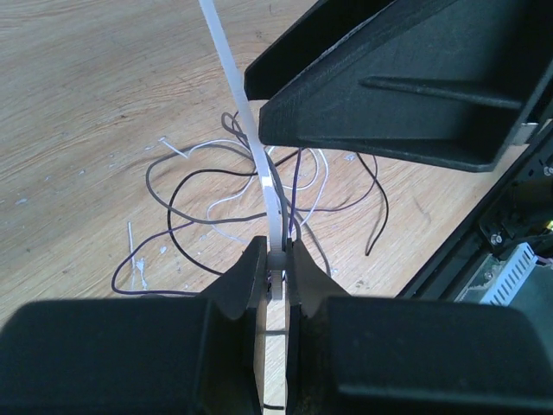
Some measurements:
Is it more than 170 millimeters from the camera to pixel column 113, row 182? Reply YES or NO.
YES.
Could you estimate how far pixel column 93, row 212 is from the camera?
About 306 millimeters.
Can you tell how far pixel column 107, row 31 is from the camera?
About 340 millimeters.
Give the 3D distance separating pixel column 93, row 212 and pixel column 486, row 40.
About 314 millimeters.
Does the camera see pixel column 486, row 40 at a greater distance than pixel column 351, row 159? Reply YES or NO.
NO.
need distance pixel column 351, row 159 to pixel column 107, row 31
About 301 millimeters.
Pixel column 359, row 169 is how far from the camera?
About 423 millimeters.
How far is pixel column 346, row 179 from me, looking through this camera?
About 413 millimeters.
